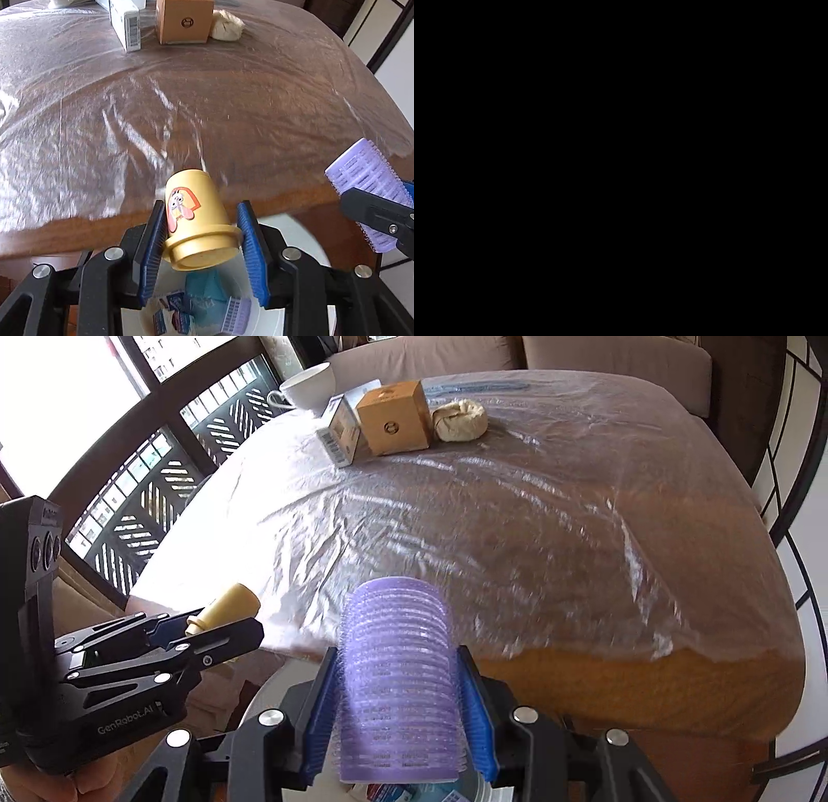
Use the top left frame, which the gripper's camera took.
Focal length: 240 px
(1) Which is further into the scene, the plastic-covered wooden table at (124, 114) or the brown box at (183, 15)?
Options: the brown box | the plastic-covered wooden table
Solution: the brown box
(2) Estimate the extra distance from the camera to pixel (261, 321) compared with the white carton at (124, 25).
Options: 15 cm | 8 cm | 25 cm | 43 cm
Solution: 15 cm
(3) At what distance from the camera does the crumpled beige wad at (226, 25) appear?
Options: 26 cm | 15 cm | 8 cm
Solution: 26 cm
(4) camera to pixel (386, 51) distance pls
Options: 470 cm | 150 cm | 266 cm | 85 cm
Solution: 85 cm
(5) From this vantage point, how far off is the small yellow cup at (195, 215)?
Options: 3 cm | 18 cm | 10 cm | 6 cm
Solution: 10 cm
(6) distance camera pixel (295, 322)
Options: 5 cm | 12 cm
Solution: 5 cm
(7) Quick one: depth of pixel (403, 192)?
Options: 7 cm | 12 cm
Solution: 12 cm
